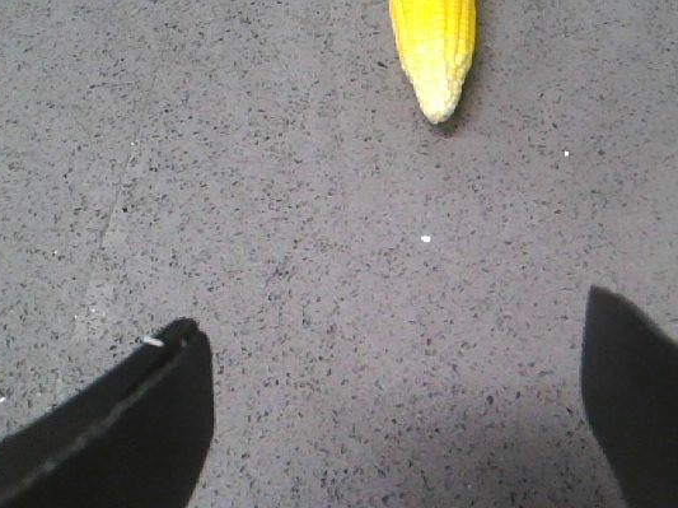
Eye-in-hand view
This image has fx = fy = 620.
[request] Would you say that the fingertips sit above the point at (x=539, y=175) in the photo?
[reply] no
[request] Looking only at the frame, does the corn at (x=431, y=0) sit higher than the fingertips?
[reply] yes
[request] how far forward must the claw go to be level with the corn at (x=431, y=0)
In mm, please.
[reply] 235 millimeters
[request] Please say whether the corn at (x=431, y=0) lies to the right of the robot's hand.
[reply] yes
